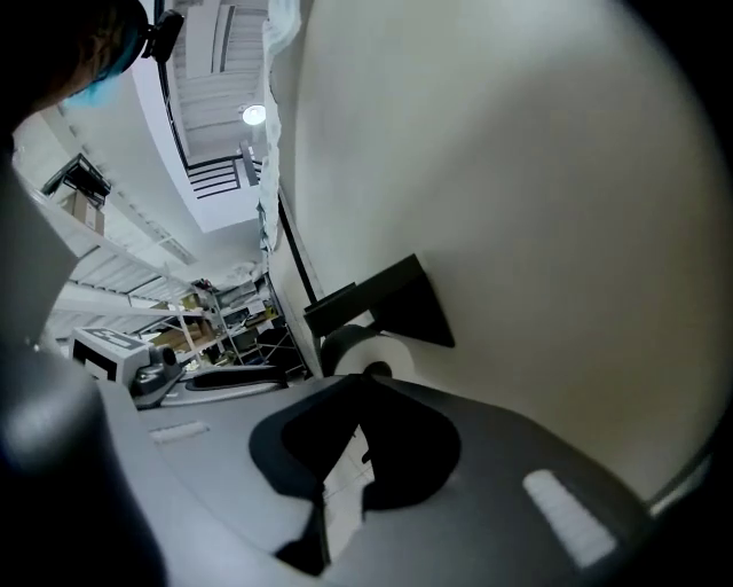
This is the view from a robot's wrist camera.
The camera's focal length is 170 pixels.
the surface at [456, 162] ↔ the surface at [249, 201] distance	2993 mm.
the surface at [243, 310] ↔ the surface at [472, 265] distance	3634 mm.
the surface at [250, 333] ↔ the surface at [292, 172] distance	3330 mm.
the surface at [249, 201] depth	2137 mm.
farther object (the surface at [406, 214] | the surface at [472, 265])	The surface at [406, 214].
